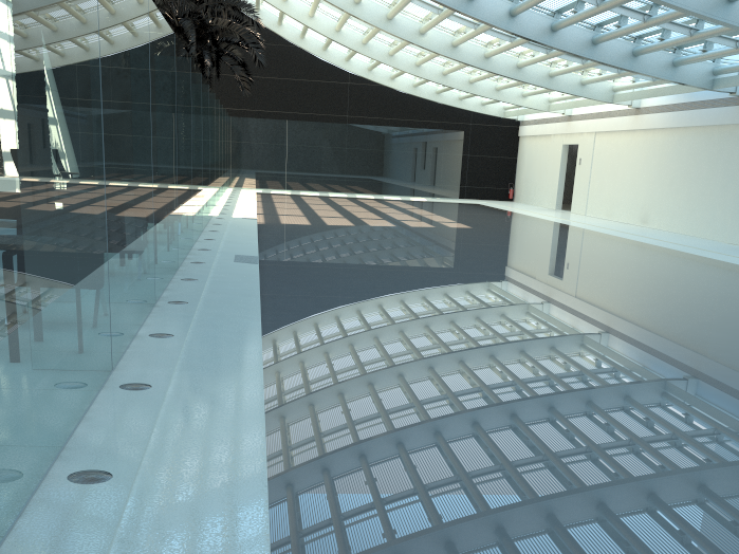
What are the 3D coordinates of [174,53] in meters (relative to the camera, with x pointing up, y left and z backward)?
(2.50, 2.23, -11.37)

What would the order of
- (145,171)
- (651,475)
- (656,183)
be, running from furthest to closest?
(656,183), (145,171), (651,475)

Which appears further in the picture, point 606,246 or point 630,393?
point 606,246

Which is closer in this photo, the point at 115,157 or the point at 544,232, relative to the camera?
the point at 115,157

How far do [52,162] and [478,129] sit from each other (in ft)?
121

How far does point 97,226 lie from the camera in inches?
223

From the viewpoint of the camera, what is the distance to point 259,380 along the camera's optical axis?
6.27 meters

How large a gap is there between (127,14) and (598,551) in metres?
5.34

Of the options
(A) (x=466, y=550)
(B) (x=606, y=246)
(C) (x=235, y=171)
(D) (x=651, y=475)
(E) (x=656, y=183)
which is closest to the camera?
(A) (x=466, y=550)

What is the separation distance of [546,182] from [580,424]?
3168 centimetres

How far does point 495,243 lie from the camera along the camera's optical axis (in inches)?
740

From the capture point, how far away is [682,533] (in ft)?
12.7

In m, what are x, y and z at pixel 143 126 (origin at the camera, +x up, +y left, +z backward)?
(1.21, 1.87, -8.08)

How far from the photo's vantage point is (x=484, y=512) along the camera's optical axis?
4.00 m

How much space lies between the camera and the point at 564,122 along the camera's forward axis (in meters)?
34.6

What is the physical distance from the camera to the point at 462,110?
4008cm

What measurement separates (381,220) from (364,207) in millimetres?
5780

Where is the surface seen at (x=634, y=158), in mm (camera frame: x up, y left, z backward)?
(3370, -7735, -28105)

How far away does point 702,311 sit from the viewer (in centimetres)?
1080

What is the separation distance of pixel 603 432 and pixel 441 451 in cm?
114

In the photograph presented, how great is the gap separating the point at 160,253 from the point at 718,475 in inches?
245

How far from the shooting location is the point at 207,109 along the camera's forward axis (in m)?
19.2

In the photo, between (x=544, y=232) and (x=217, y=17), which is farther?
(x=217, y=17)
